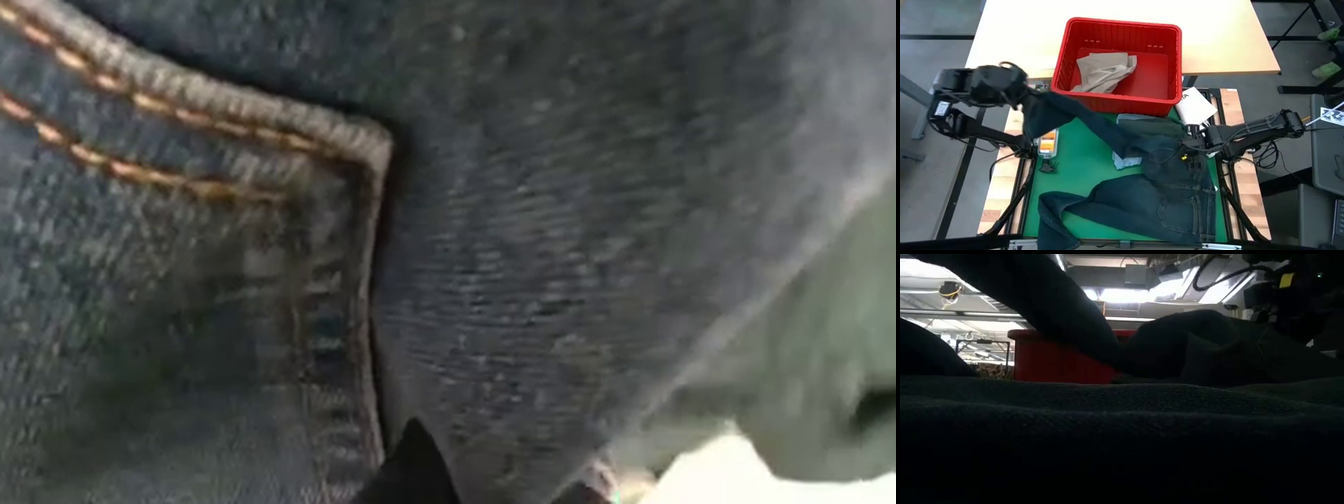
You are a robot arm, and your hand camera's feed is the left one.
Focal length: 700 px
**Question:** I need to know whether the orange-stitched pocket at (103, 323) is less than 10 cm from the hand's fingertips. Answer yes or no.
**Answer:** yes

